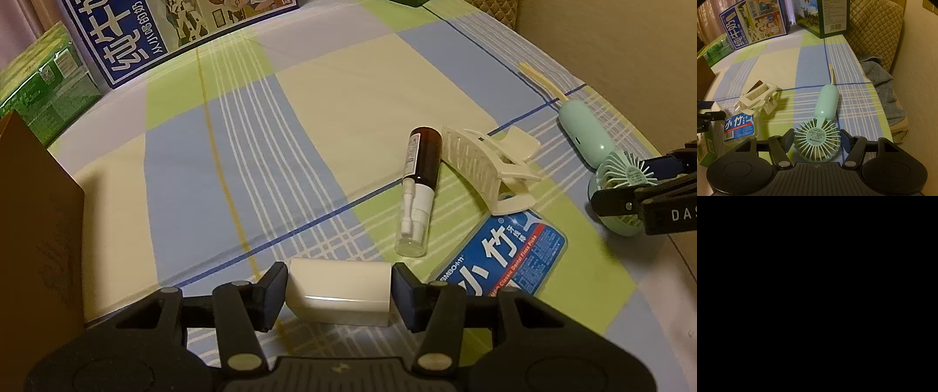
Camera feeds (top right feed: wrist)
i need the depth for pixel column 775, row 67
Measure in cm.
Approximately 27.8 centimeters.
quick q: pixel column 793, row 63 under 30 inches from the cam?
Yep.
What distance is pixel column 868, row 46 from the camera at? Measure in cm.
Approximately 52.6 centimeters.
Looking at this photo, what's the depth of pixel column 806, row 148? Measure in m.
Approximately 0.118 meters.
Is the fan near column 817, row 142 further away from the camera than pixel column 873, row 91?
Nope.
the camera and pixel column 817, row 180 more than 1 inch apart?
Yep.
